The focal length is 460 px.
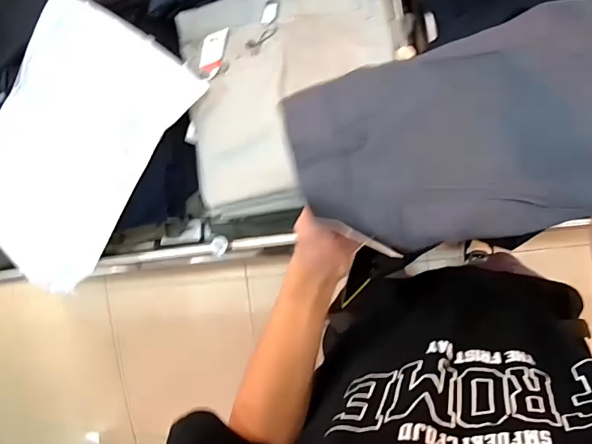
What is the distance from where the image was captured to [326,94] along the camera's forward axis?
0.312 metres

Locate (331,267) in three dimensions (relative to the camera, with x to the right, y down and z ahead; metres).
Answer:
(0.030, 0.039, 0.394)

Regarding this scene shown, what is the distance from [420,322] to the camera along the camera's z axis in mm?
386

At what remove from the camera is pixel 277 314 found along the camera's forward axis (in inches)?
16.21

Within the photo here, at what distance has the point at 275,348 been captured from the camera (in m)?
0.411

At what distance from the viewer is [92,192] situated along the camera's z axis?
643 mm

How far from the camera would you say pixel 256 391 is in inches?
16.18

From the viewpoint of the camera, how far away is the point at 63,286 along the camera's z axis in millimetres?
663

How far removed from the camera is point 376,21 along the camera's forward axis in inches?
23.46

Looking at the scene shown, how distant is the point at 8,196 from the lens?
0.678 m

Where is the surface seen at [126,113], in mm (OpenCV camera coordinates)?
(-252, -159, 634)

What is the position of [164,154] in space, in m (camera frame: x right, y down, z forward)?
(-0.195, -0.100, 0.657)
